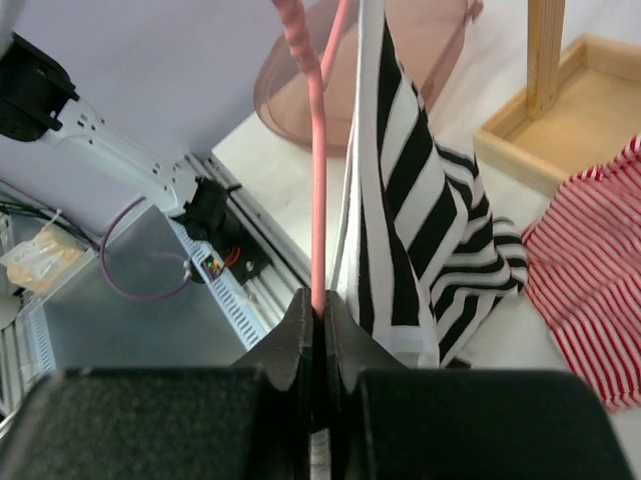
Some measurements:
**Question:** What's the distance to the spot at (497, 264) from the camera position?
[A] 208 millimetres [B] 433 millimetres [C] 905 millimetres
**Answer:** B

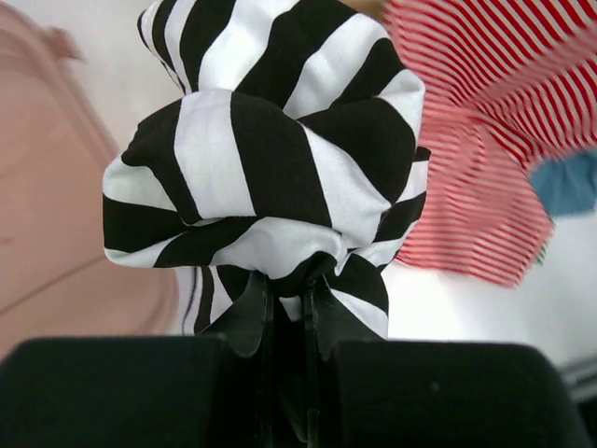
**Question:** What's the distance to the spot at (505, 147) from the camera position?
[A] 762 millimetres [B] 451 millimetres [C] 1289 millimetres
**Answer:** B

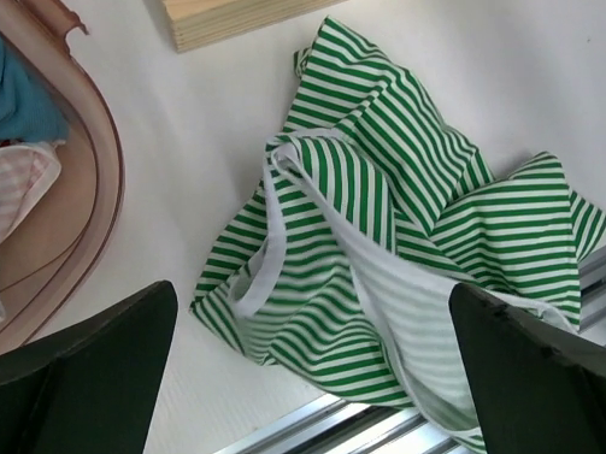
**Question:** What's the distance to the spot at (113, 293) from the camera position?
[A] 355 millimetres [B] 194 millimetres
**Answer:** A

